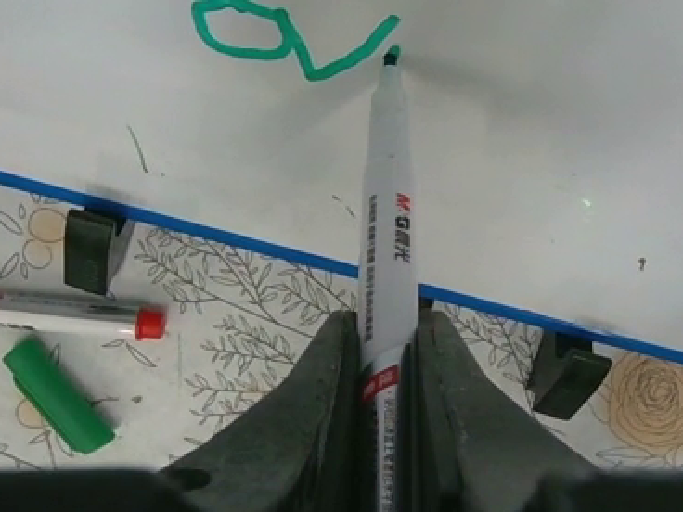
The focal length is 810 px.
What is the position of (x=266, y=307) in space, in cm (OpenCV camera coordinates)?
(-2.4, 1.7, 26.7)

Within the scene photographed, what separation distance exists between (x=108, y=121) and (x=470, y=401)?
0.145m

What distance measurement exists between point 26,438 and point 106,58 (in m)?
0.140

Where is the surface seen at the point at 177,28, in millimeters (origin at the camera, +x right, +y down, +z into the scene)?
(-36, -51, 180)

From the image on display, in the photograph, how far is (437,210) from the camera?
0.221 m

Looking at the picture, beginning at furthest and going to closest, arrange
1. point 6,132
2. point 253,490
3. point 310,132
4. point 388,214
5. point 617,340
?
1. point 617,340
2. point 6,132
3. point 310,132
4. point 388,214
5. point 253,490

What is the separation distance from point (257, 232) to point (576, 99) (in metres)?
0.102

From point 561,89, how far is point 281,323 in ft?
0.420

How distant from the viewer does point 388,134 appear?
15.5cm

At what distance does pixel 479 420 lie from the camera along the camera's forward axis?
9.4 centimetres

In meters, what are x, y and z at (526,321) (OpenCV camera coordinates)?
(0.058, 0.021, 0.249)

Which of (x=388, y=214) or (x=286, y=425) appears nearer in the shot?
(x=286, y=425)

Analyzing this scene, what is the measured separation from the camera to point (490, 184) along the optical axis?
8.20 inches

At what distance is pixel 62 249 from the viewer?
0.264 m

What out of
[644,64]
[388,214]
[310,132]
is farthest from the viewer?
[310,132]

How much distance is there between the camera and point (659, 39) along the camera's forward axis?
0.163 meters

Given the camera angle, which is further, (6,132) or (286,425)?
(6,132)

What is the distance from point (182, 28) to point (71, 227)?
0.285ft

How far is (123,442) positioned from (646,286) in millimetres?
173

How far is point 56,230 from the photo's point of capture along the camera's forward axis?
0.264 metres

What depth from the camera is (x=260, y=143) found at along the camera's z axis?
20.7cm

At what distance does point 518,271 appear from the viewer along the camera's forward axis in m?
0.231
